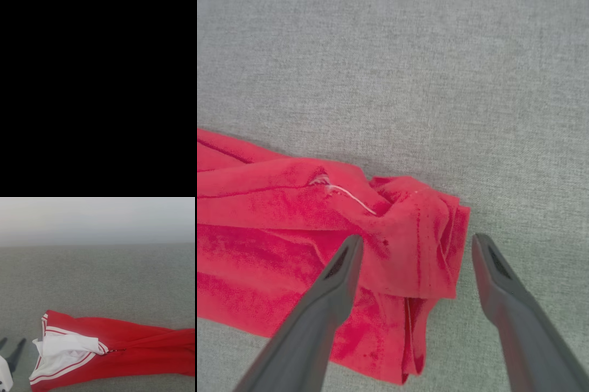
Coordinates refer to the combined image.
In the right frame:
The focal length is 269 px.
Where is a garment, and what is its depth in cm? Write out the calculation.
Position in the image: (227, 217)
Edges: (225, 324), (270, 150)
Span in pixels = sqrt((270 - 225)^2 + (324 - 150)^2) = 180 px
Actual span: about 10.5 cm
Distance = focal length * actual span / span in pixels = 269 * 10.5 / 180 = 15.7 cm
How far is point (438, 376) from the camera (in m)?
0.144
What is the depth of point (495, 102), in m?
0.151
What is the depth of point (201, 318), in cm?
16.9
